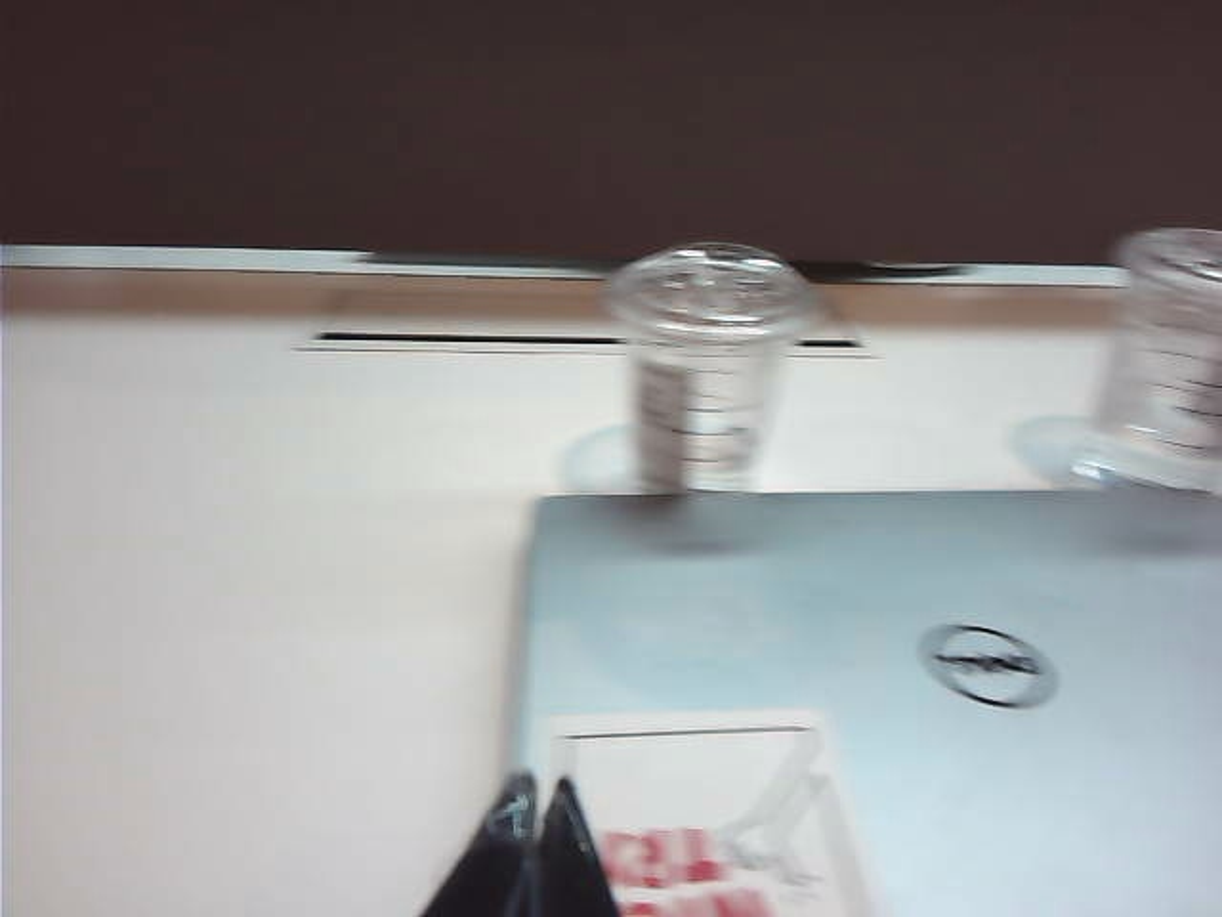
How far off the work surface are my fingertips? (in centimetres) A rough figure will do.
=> About 15 centimetres
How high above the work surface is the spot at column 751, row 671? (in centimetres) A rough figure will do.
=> About 2 centimetres
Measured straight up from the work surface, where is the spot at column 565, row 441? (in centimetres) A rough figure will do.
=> About 0 centimetres
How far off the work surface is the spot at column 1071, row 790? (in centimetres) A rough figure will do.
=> About 2 centimetres
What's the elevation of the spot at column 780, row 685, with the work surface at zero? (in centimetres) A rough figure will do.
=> About 2 centimetres
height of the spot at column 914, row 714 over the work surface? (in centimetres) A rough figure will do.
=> About 2 centimetres
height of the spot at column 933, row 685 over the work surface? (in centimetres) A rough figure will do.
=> About 2 centimetres
